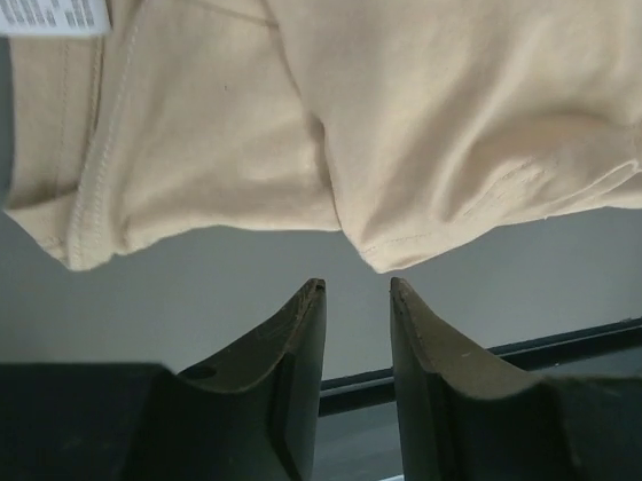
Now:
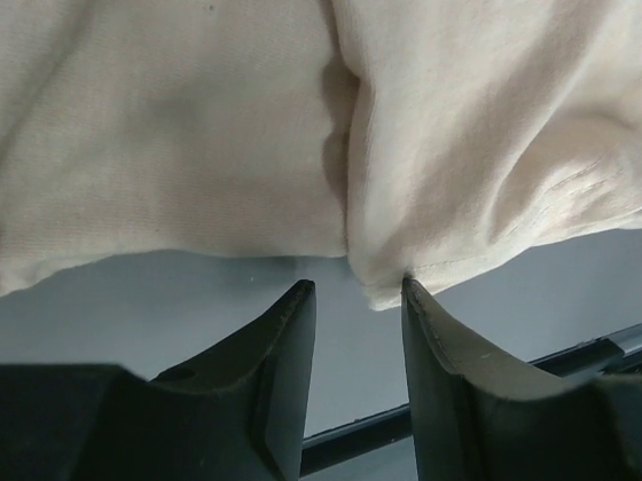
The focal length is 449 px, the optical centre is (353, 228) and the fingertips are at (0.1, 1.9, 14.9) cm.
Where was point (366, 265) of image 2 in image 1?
[357, 237]
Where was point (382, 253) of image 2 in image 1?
[367, 228]
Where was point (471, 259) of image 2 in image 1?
[436, 234]
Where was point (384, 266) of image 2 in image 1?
[371, 238]
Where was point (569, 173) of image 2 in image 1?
[514, 165]
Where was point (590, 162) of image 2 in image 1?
[531, 156]
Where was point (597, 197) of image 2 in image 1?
[543, 183]
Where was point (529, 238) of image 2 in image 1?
[491, 218]
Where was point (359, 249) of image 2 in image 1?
[348, 226]
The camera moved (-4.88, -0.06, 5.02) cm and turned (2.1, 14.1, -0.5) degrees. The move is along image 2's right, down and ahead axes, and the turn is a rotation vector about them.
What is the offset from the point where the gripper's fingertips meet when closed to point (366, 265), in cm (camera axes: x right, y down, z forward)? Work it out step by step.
In image 1: (357, 237)
Lens distortion: small
Without the rotation = (357, 237) rotated by (-2.1, -14.1, 0.5) degrees = (244, 254)
Shift in x = 244 - 366 = -122 px
Pixels from centre = 244 - 353 = -109 px
Depth = (focal length * move right - pixels from centre * move ahead) / shift = (449 * (-4.88) - (-109) * 5.02) / (-122) = (-2191.12 - (-547.18)) / (-122) = -1643.94 / (-122) = 13.5 cm
Right of the camera = (x - centre x) * depth / focal length = (366 - 353) * 13.5 / 449 = 0.4 cm
Down from the camera = (y - centre y) * depth / focal length = (265 - 228) * 13.5 / 449 = 1.1 cm
Offset = (right, down, depth) - fingertips = (0.4, 1.1, 13.5) - (0.1, 1.9, 14.9) = (0.3, -0.8, -1.4) cm
If I closed now, would that point be between the fingertips? maybe
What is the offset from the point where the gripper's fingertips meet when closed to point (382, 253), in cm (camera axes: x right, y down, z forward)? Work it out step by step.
In image 1: (367, 228)
Lens distortion: small
Without the rotation = (367, 228) rotated by (-2.1, -14.1, 0.5) degrees = (255, 244)
Shift in x = 255 - 382 = -127 px
Pixels from centre = 255 - 353 = -98 px
Depth = (focal length * move right - pixels from centre * move ahead) / shift = (449 * (-4.88) - (-98) * 5.02) / (-127) = (-2191.12 - (-491.96)) / (-127) = -1699.16 / (-127) = 13.4 cm
Right of the camera = (x - centre x) * depth / focal length = (382 - 353) * 13.4 / 449 = 0.9 cm
Down from the camera = (y - centre y) * depth / focal length = (253 - 228) * 13.4 / 449 = 0.7 cm
Offset = (right, down, depth) - fingertips = (0.9, 0.7, 13.4) - (0.1, 1.9, 14.9) = (0.8, -1.2, -1.5) cm
If I closed now, would that point be between the fingertips? no
